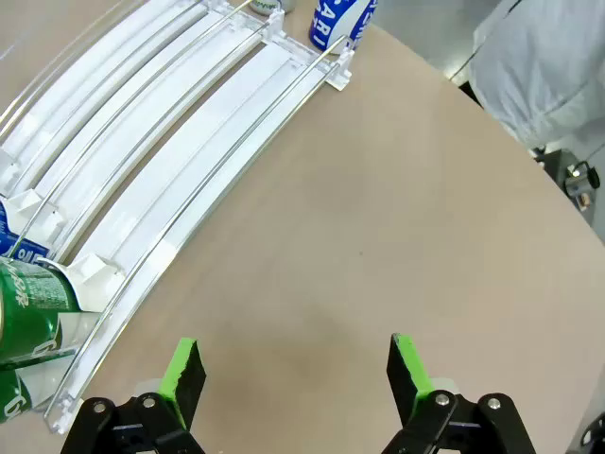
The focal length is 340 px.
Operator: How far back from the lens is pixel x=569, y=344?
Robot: 0.291 m
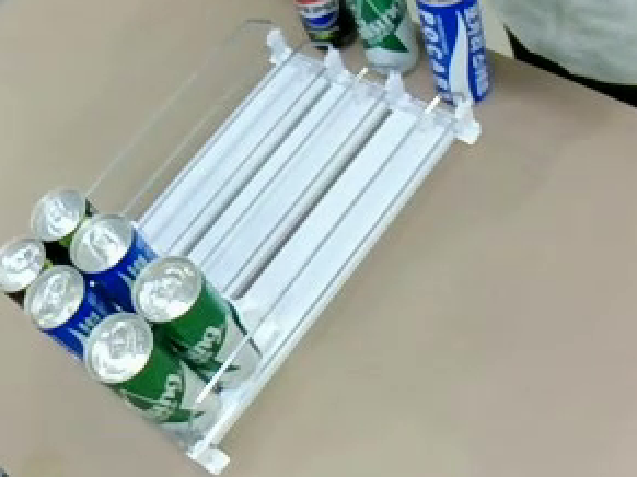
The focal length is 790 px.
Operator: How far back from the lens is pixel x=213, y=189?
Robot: 0.750 m
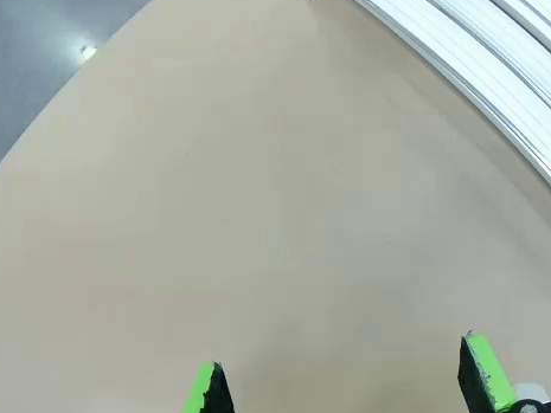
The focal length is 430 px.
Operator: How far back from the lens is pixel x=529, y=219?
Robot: 0.219 m
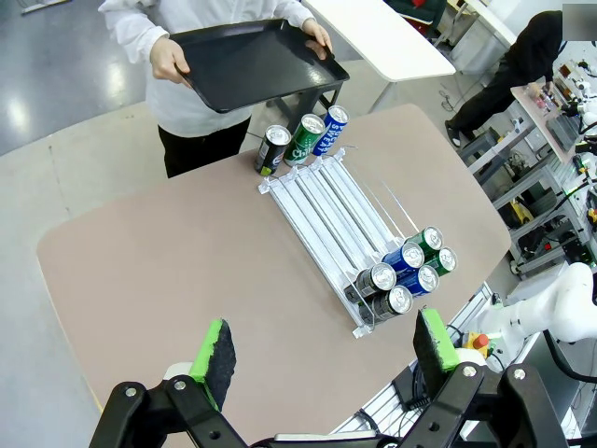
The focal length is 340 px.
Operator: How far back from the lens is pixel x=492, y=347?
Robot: 0.879 m
